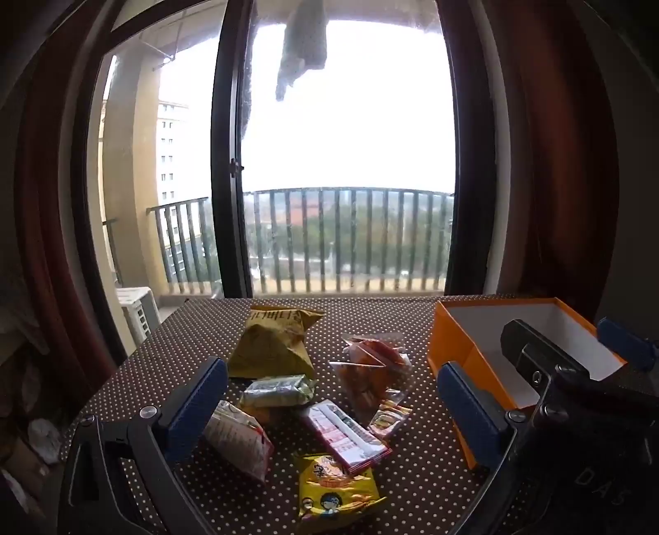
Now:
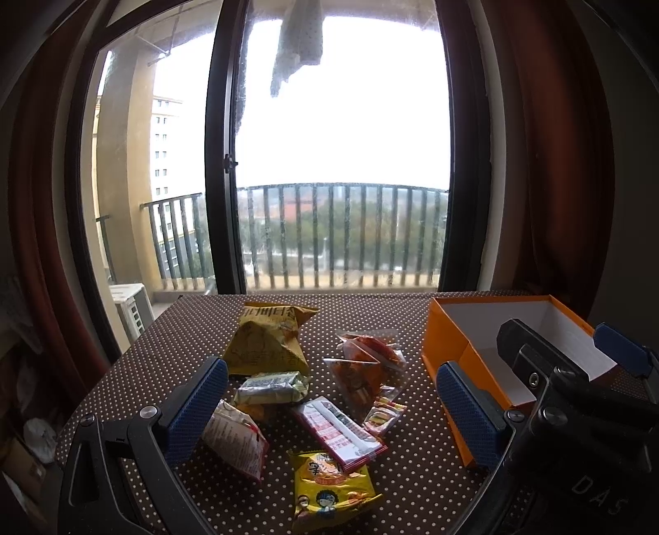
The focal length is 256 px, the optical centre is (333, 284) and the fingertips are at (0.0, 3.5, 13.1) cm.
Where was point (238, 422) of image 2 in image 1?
[244, 424]
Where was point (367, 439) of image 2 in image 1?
[372, 442]
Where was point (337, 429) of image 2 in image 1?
[342, 432]
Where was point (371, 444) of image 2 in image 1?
[376, 447]
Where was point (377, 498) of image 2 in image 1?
[381, 501]
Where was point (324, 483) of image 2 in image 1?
[329, 486]
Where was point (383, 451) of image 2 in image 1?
[388, 454]
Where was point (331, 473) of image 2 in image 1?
[336, 476]
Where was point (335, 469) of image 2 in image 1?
[340, 472]
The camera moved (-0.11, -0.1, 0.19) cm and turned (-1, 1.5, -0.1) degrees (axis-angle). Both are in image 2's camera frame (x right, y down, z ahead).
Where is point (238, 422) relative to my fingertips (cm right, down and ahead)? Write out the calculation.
Same point in image 1: (244, 424)
Lens distortion: too large to triangulate
Estimated depth ≈ 22.5 cm
Right of the camera ≈ -9.9 cm
Down from the camera ≈ 14.3 cm
From the fingertips = (right, down, depth) − fingertips = (-9.9, 14.3, 22.5) − (0.0, 3.5, 13.1) = (-9.9, 10.8, 9.4) cm
Would the fingertips close on that exact spot? no
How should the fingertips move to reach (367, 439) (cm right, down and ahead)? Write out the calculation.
Same point in image 1: (372, 442)
Lens distortion: too large to triangulate
Estimated depth ≈ 24.9 cm
Right of the camera ≈ 3.8 cm
Down from the camera ≈ 17.5 cm
From the fingertips = (right, down, depth) − fingertips = (3.8, 17.5, 24.9) − (0.0, 3.5, 13.1) = (3.8, 14.0, 11.8) cm
Would the fingertips close on that exact spot? no
